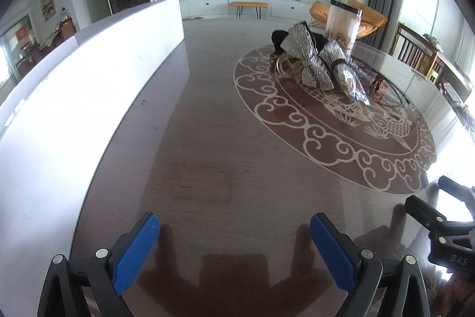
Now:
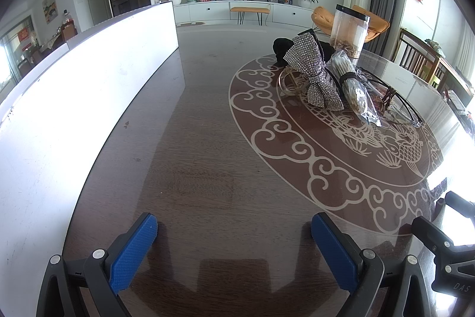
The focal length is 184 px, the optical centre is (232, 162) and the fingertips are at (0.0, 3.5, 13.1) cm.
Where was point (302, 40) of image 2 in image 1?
[296, 31]
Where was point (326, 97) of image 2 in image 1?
[317, 78]
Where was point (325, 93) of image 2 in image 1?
[316, 74]
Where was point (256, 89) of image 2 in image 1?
[257, 73]
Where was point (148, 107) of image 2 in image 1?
[161, 89]
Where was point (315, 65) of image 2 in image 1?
[307, 51]
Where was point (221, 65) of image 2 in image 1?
[225, 53]
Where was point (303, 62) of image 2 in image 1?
[297, 48]
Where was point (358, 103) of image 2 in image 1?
[347, 84]
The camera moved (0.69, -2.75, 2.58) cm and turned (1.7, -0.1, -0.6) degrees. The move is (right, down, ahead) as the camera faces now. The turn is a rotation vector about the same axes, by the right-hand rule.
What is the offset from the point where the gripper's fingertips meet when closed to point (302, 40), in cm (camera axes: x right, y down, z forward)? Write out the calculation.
Match in image 1: (296, 31)
Lens distortion: too large to triangulate
Depth ≈ 14.2 cm
Right of the camera ≈ 6.9 cm
Down from the camera ≈ -12.0 cm
Offset = (right, down, depth) - fingertips = (6.9, -12.0, 14.2) - (0.0, 3.5, 13.1) = (6.9, -15.5, 1.1) cm
Would closing now pinch that exact spot? no
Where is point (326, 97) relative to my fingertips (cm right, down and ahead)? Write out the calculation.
Match in image 1: (317, 78)
Lens distortion: too large to triangulate
Depth ≈ 16.5 cm
Right of the camera ≈ 9.7 cm
Down from the camera ≈ -6.8 cm
Offset = (right, down, depth) - fingertips = (9.7, -6.8, 16.5) - (0.0, 3.5, 13.1) = (9.7, -10.3, 3.4) cm
Would closing now pinch that exact spot? no
